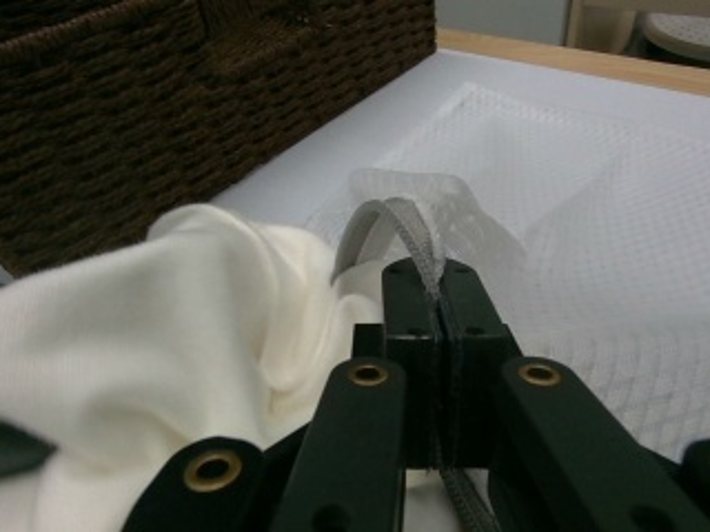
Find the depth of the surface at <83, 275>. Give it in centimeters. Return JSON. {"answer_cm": 13.9}
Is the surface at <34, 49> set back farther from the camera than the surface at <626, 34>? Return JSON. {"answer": false}
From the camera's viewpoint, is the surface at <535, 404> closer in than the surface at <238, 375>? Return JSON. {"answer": true}
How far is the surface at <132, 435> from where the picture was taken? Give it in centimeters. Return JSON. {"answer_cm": 14.3}
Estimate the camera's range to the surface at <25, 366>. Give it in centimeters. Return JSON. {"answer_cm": 13.1}
